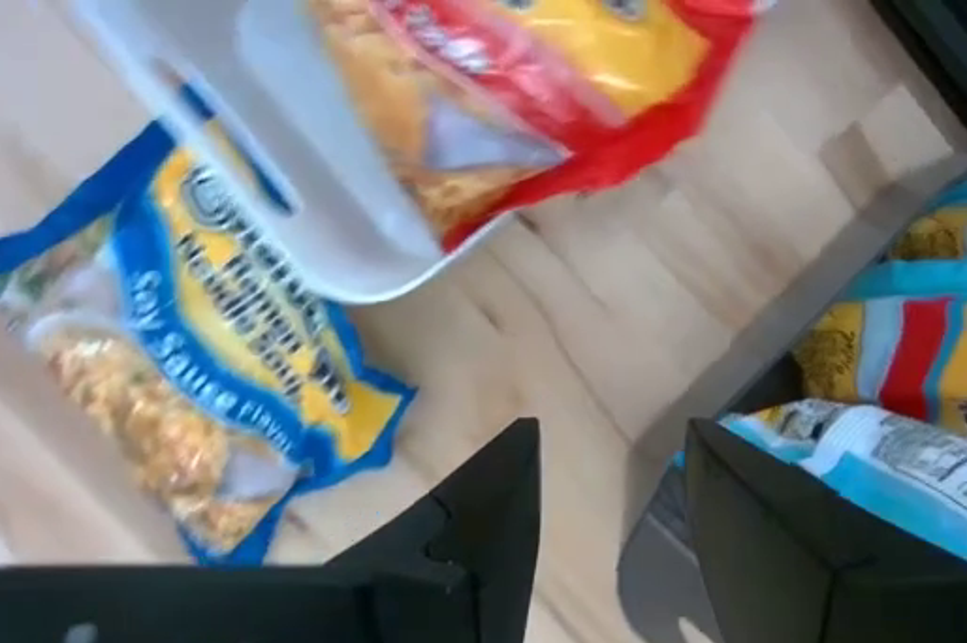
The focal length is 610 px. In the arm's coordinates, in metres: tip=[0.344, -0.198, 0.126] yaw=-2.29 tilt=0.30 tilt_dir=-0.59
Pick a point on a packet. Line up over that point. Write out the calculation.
Packet: at (204, 358)
Spot straight below the gripper: (595, 370)
Error right in the image ~ -0.137 m
Error up in the image ~ 0.008 m
Image right, in the arm's axes = (cos(yaw), sin(yaw)) = (cos(-2.29), sin(-2.29)) = (-0.659, -0.752)
Image up, in the arm's axes = (-sin(yaw), cos(yaw)) = (0.752, -0.659)
Move = error right * image right + error up * image up = -0.137 * (-0.659, -0.752) + 0.008 * (0.752, -0.659) = (0.096, 0.098) m
New position = tip + move = (0.344, -0.198) + (0.096, 0.098) = (0.440, -0.100) m
Distance to move = sqrt(0.096**2 + 0.098**2) = 0.137 m
Lined up before the move (within 0.02 m)? 0.137 >= 0.02, so no
